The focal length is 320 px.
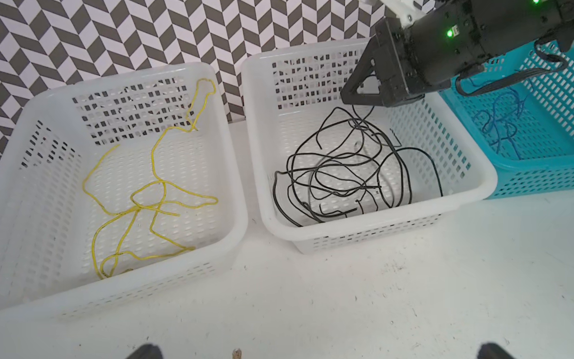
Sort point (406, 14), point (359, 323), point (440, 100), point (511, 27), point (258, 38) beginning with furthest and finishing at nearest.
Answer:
point (258, 38), point (440, 100), point (359, 323), point (406, 14), point (511, 27)

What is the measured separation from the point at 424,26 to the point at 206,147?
39.4cm

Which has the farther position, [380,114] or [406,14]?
[380,114]

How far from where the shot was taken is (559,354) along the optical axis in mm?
324

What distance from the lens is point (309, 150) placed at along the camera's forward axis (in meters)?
0.533

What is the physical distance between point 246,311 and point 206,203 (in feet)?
0.549

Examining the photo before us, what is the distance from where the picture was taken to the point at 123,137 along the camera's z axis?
1.905 ft

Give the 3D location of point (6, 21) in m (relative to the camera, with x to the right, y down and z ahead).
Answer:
(-0.393, -0.208, 0.479)

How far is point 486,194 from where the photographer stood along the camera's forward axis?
0.338 meters

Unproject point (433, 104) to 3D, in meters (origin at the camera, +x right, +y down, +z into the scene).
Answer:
(0.203, -0.097, 0.423)

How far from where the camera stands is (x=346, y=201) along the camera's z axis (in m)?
0.466

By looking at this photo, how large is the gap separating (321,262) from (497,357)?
34.0cm

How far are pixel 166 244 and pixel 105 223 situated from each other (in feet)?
0.332

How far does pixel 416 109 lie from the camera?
467 mm

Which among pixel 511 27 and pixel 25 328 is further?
pixel 25 328

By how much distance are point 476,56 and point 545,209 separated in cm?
31.7

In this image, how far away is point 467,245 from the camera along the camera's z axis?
0.413 meters

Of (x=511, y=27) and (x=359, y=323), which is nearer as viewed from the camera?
(x=511, y=27)

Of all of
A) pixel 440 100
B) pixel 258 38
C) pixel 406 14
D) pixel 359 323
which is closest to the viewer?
pixel 406 14

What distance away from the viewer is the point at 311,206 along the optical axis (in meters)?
0.463

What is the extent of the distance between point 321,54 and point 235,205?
33.5 cm

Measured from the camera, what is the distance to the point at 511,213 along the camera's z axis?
440 millimetres

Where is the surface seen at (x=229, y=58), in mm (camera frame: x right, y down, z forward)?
(-96, -196, 563)
